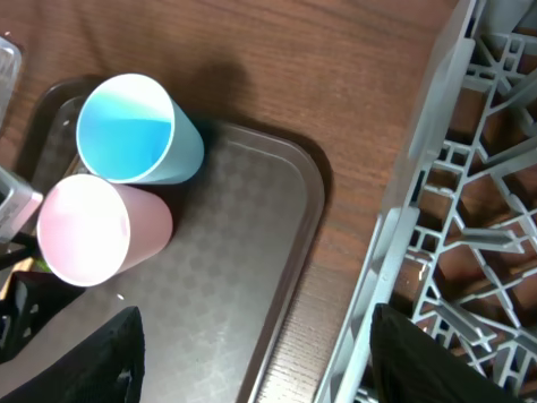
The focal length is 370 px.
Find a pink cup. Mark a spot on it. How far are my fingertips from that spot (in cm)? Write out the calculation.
Where the fingertips would meet: pixel (259, 336), depth ≈ 9.5 cm
Pink cup: pixel (103, 221), depth ≈ 26.5 cm
Forward = object depth - fingertip depth = 26.5 - 9.5 = 17.0 cm
Right of the fingertips ≈ -11.3 cm
Down from the fingertips ≈ -2.1 cm
Straight-line distance = sqrt(forward^2 + right^2 + down^2) = sqrt(17.0^2 + (-11.3)^2 + (-2.1)^2) = 20.5 cm
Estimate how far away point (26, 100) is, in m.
0.38
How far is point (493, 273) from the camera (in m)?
0.25
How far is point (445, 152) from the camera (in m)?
0.27
